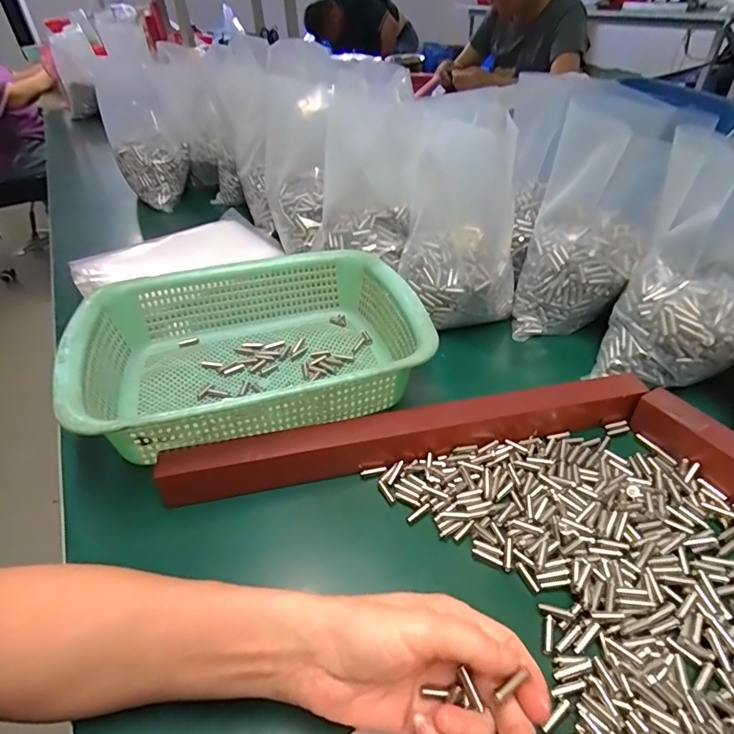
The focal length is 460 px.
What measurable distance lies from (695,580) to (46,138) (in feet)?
7.464

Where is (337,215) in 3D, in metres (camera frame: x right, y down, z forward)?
(-0.035, -0.179, 0.548)

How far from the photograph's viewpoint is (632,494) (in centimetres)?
33.9

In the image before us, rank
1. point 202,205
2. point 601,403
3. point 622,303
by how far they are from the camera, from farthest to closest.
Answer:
point 202,205
point 622,303
point 601,403

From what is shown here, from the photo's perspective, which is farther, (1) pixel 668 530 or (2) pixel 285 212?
(2) pixel 285 212

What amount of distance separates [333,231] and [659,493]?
41.7 cm

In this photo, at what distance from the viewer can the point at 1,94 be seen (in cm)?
152.2

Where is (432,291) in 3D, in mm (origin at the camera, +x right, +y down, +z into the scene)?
(68, -79, 483)

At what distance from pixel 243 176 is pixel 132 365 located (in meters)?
0.410

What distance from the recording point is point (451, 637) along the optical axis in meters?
0.218

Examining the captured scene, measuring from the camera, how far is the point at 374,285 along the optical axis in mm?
498

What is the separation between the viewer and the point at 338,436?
357 mm

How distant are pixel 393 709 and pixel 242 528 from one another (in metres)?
0.159

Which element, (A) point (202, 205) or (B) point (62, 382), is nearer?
(B) point (62, 382)

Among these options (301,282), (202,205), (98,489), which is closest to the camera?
(98,489)

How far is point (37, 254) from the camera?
6.927ft

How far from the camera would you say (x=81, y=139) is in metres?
1.428

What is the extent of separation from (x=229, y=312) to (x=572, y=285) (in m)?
0.365

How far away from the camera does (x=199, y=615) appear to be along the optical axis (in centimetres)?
24.2

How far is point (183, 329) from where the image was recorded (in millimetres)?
502

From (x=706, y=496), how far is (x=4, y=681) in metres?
0.452

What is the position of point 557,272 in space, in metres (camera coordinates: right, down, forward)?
(0.196, -0.097, 0.473)

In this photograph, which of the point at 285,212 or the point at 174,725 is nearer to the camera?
the point at 174,725
